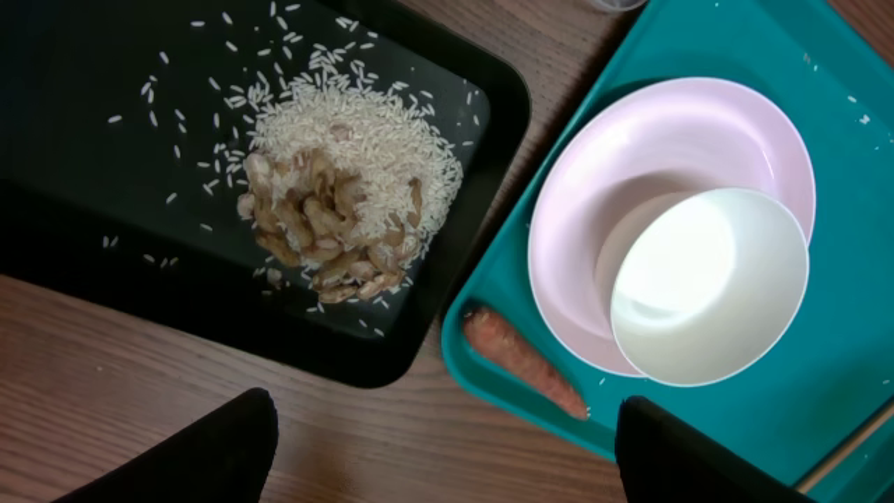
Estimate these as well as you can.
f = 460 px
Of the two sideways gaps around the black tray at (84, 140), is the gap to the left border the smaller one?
yes

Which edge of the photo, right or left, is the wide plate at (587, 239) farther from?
left

